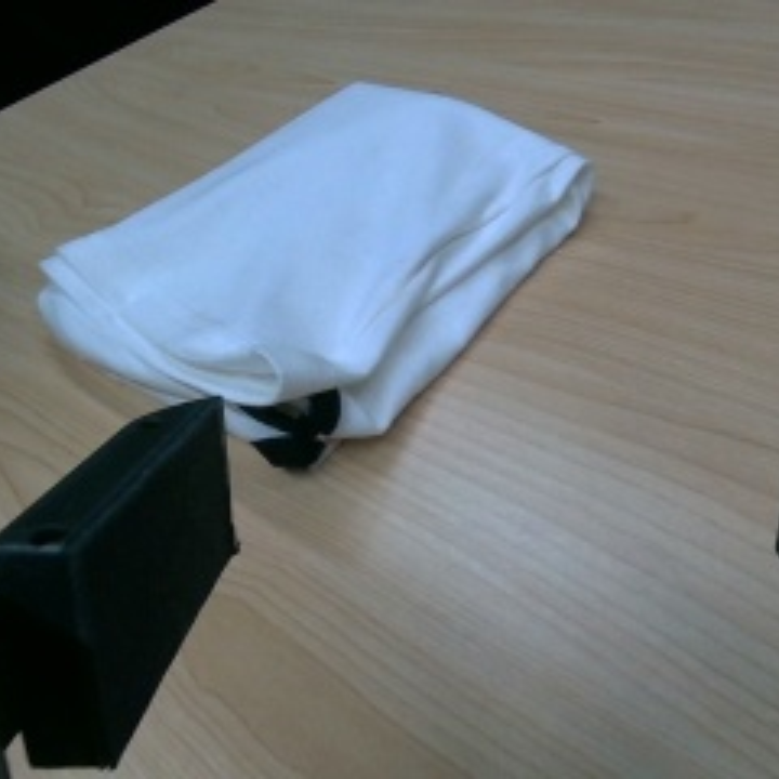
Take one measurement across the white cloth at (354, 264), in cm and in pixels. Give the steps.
Actual size ≈ 18.4 cm
Opposite edges: (138, 386), (563, 148)
Apparent size = √((563 − 138)² + (386 − 148)²) = 487 px
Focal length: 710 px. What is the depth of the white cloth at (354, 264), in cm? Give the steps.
Depth = focal length × actual size / apparent size = 710 × 18.4 / 487 = 26.8 cm
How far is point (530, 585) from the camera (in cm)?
18.2
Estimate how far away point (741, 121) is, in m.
0.322
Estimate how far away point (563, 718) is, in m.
0.158
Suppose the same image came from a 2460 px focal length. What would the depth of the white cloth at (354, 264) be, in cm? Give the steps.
Depth = focal length × actual size / apparent size = 2460 × 18.4 / 487 = 92.9 cm
